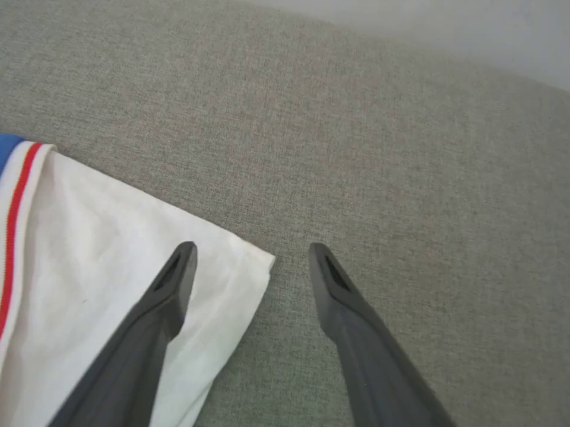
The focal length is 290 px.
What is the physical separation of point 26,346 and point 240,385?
0.094 m

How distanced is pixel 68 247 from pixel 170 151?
0.070 meters

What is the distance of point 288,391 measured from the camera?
132 millimetres

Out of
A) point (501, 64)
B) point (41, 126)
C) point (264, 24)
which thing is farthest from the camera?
point (501, 64)

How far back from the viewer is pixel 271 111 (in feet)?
0.608

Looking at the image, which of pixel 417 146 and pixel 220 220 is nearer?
pixel 220 220

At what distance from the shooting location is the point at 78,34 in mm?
176

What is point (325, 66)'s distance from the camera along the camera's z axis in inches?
8.42

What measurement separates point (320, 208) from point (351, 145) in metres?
0.051

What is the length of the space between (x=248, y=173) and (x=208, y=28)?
0.406 ft

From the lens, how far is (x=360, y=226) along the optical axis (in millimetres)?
169

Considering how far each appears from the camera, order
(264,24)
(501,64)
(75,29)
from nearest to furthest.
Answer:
(75,29)
(264,24)
(501,64)

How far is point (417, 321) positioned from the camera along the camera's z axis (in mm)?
158

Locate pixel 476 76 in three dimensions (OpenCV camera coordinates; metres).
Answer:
(0.156, -0.113, 0.253)

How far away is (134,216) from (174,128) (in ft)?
0.192

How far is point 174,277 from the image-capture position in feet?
0.285

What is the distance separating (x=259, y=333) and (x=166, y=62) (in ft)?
0.571

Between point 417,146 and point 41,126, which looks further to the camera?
point 417,146

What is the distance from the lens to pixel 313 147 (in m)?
0.182

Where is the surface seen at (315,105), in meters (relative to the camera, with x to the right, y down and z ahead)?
(0.019, -0.072, 0.196)

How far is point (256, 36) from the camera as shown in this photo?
0.695 feet

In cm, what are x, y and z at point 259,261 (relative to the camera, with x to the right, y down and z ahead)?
(-1.3, 2.4, 14.3)

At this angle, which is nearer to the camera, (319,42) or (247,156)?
(247,156)
